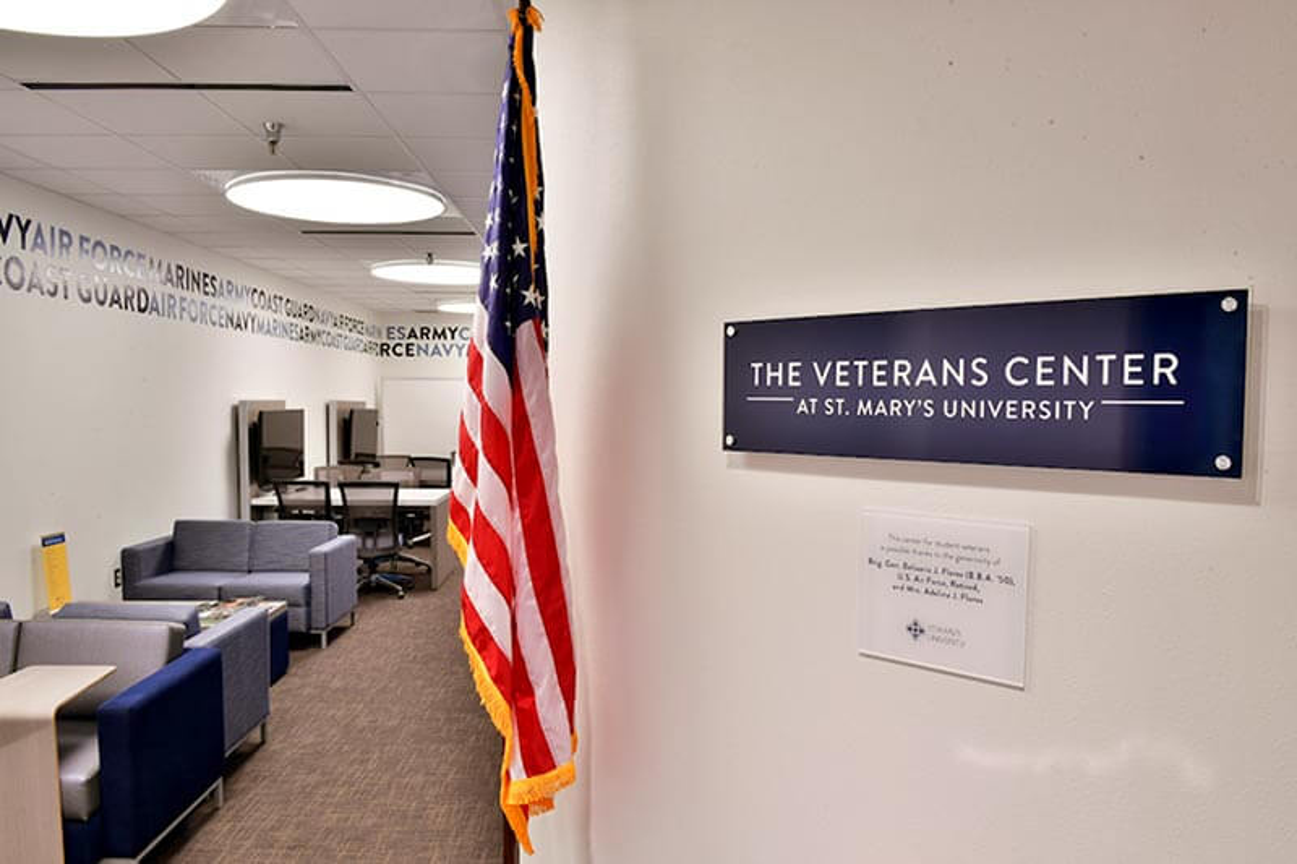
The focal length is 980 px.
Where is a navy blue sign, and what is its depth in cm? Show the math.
Location: (1001, 383)
Opposite edges: (728, 388), (1244, 383)
Size in pixels = √((1244 - 728)² + (388 - 383)²) = 516 px
True size ≈ 81.1 cm
Depth = focal length × true size / size in pixels = 980 × 81.1 / 516 = 154.0 cm
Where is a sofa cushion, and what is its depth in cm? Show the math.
Location: (101, 650)
Opposite edges: (18, 655), (182, 649)
Size in pixels = √((182 - 18)² + (655 - 649)²) = 164 px
True size ≈ 53.9 cm
Depth = focal length × true size / size in pixels = 980 × 53.9 / 164 = 322.1 cm
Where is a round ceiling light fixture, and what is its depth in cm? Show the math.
Location: (334, 196)
Opposite edges: (226, 188), (445, 205)
Size in pixels = √((445 - 226)² + (205 - 188)²) = 220 px
True size ≈ 93.2 cm
Depth = focal length × true size / size in pixels = 980 × 93.2 / 220 = 415.2 cm
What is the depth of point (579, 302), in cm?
210.3
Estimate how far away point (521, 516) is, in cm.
194.0
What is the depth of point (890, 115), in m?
1.650
